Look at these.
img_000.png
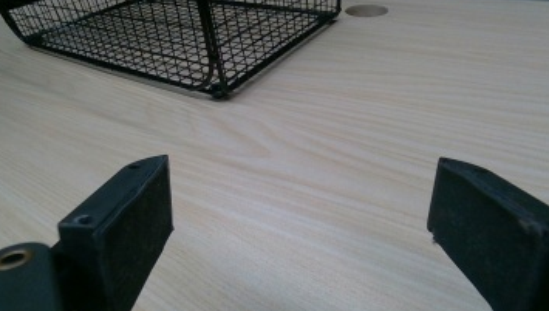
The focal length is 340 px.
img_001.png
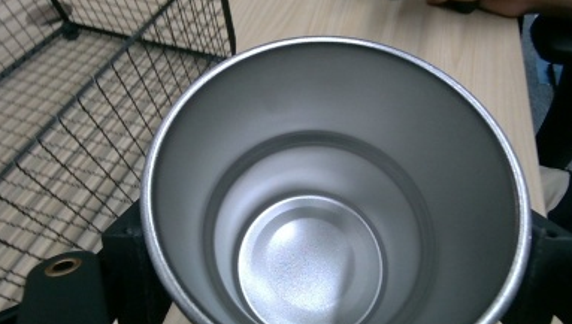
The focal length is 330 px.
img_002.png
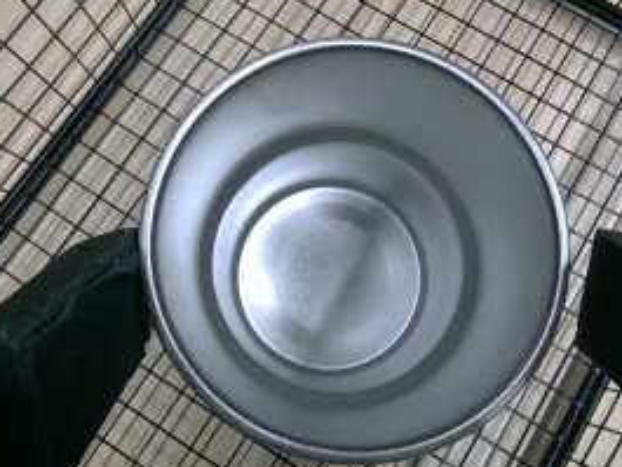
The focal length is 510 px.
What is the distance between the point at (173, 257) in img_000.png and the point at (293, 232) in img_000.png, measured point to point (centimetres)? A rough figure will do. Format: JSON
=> {"answer_cm": 6}
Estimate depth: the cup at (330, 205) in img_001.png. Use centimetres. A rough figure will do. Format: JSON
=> {"answer_cm": 10}
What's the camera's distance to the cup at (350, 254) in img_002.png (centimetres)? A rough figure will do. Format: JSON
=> {"answer_cm": 12}
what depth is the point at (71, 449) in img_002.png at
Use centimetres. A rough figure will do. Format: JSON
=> {"answer_cm": 7}
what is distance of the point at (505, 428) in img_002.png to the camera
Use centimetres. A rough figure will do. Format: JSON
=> {"answer_cm": 18}
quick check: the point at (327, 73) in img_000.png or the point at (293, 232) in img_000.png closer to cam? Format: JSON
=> {"answer": "point at (293, 232) in img_000.png"}
